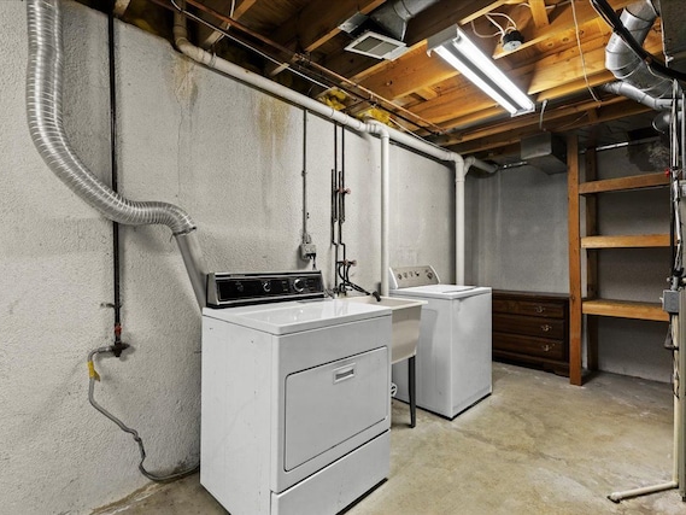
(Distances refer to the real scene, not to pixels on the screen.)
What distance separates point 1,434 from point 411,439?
2.09m

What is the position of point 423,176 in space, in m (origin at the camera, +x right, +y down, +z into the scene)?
(0.87, -0.86, 3.75)

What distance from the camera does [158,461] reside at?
74.4 inches

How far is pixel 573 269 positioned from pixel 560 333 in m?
0.68

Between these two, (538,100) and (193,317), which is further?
(538,100)

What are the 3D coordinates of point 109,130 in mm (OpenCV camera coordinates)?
(-1141, -620, 1758)

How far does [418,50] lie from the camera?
95.7 inches

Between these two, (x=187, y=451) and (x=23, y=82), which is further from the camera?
(x=187, y=451)

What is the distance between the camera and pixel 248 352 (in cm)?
152

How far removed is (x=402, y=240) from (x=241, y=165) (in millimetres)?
1778

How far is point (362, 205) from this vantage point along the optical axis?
10.1 feet

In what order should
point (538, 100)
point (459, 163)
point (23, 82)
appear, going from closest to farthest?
point (23, 82) → point (538, 100) → point (459, 163)

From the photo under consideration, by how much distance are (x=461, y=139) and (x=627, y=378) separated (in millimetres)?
2926

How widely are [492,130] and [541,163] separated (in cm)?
79

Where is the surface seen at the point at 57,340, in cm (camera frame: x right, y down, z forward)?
(-127, 37, 161)

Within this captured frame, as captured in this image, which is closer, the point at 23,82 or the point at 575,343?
the point at 23,82

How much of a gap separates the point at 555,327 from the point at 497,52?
8.69 ft

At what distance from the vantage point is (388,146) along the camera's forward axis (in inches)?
125

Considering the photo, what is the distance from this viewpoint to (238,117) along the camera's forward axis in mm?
2227

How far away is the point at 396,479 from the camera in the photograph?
191cm

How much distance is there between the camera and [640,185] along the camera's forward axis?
293cm

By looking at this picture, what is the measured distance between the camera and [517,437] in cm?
234

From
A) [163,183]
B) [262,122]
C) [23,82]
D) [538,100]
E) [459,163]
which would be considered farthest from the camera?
[459,163]
